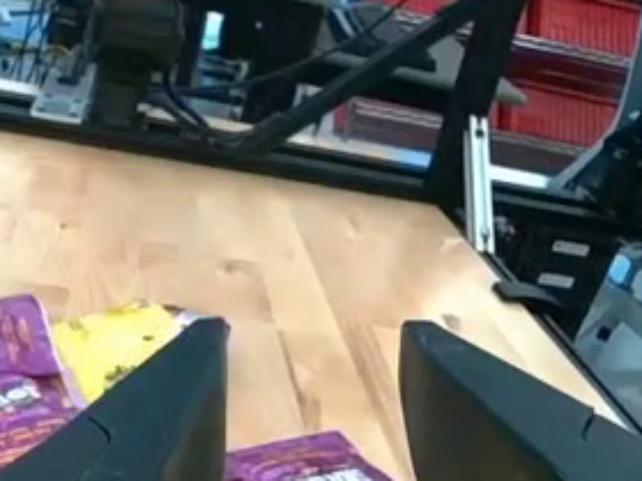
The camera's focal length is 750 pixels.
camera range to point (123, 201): 2 ft
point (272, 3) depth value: 4 ft
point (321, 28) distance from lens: 4 ft
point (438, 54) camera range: 4 ft
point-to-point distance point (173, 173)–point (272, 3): 2 ft
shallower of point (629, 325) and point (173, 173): point (173, 173)
